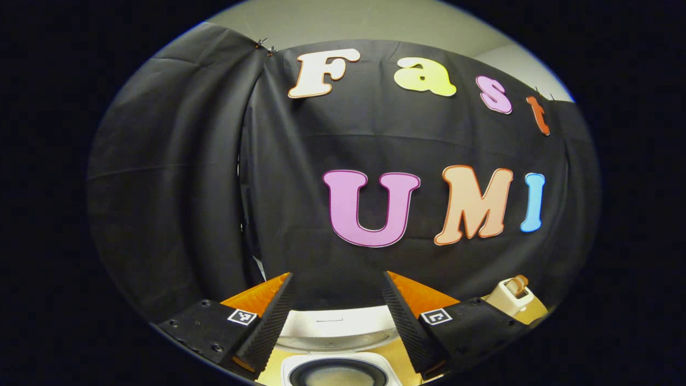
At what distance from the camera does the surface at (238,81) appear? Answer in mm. I'd say 423 millimetres.
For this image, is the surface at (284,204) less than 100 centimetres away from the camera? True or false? true
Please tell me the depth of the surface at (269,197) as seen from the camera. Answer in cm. 53.8 centimetres.
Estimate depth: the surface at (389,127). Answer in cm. It's about 47.7 centimetres away.
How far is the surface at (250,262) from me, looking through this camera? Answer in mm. Somewhere near 526 millimetres.
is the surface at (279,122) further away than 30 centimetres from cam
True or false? true
